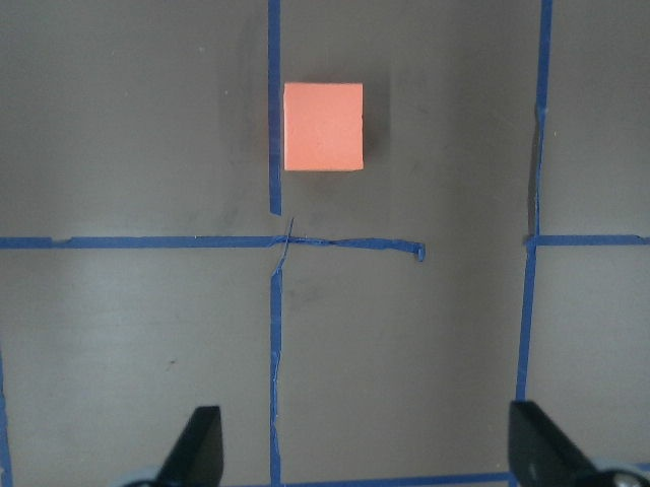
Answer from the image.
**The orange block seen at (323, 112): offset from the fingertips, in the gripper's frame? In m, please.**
left by 0.016, then up by 0.135, then forward by 0.195

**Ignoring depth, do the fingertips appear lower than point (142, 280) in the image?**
yes

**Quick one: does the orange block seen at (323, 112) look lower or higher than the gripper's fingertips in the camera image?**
higher

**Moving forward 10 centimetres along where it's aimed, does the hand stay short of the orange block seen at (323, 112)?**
yes

